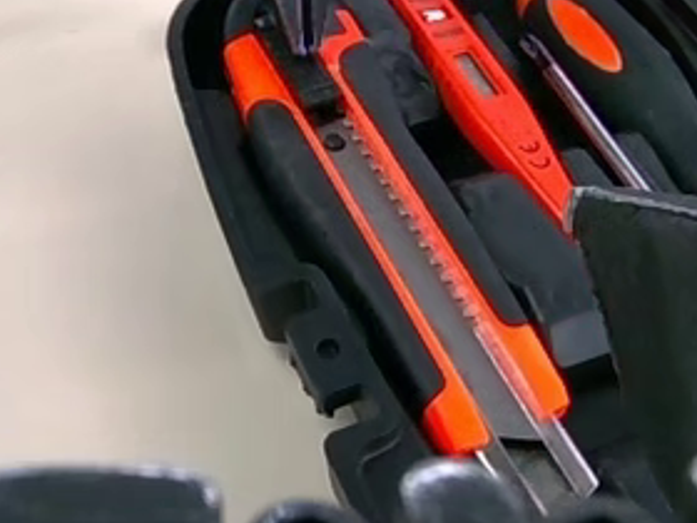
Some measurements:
Comparing how far pixel (506, 267) and pixel (626, 225) are from the camera, the nearer is pixel (626, 225).
Pixel (364, 188) sits 23.7 centimeters from the camera.
The Euclidean distance from pixel (626, 225) to pixel (471, 170) measures 16.5 centimeters.
